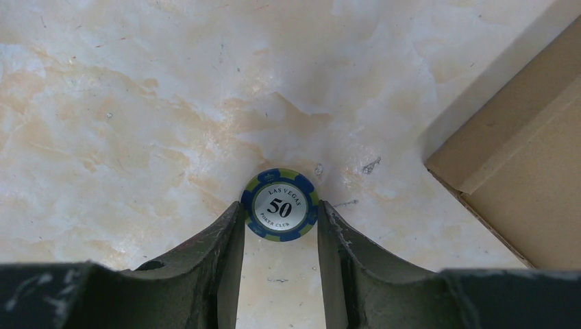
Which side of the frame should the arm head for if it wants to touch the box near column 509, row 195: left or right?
right
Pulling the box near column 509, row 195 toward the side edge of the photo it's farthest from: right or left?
left
